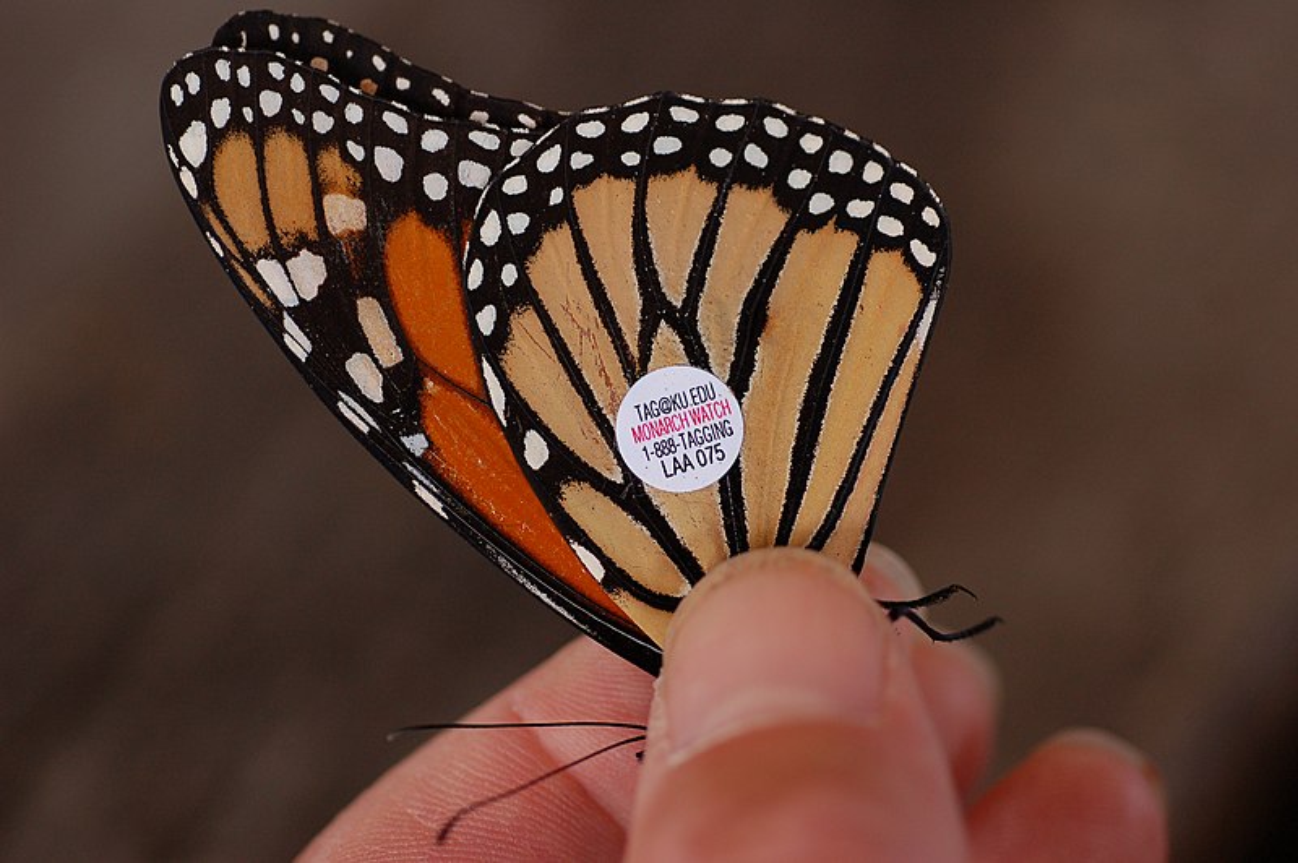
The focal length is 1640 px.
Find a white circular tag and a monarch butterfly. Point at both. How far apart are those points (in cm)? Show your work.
White circular tag: pixel (680, 429), depth ≈ 11.4 cm
Monarch butterfly: pixel (570, 304), depth ≈ 11.5 cm
Gap in the image plane ≈ 1.2 cm
Depth gap = 11.5 - 11.4 = 0.1 cm
Straight-line distance = √(gap in the image plane² + depth gap²) = √(1.2² + 0.1²) = 1.2 cm
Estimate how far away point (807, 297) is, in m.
0.11
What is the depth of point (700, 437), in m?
0.12
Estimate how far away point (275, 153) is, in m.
0.11
